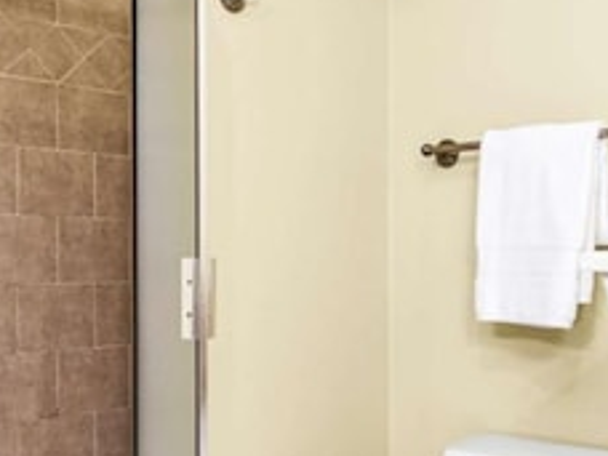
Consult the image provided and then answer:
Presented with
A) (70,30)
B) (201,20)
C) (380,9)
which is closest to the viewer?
(201,20)

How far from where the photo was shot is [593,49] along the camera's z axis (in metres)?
2.09

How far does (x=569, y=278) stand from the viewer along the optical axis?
195 centimetres

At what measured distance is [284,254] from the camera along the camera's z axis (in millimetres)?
2257

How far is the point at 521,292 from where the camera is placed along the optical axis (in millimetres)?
2034

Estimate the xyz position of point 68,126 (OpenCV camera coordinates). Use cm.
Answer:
(-74, -32, 299)

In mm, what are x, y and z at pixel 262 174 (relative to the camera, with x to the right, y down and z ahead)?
(-93, -127, 2223)

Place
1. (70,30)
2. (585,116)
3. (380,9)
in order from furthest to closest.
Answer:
(70,30)
(380,9)
(585,116)

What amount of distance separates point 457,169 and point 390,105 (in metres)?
0.31

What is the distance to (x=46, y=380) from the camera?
9.57 ft

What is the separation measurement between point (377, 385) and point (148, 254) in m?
0.77

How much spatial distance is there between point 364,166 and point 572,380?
2.63 feet

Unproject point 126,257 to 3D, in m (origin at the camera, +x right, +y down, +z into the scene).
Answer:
(-0.58, 0.10, 3.09)

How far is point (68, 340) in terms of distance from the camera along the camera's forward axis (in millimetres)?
2970

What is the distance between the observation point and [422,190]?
244cm

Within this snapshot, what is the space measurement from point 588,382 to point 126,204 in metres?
1.71

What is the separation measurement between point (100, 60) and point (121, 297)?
2.57ft

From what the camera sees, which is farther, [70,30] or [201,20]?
[70,30]

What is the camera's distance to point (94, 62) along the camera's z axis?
3.06 meters

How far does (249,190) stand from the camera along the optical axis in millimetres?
2195

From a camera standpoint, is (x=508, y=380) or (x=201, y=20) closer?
(x=201, y=20)

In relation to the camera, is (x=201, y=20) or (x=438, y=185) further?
(x=438, y=185)

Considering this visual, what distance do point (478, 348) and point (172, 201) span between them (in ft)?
3.01
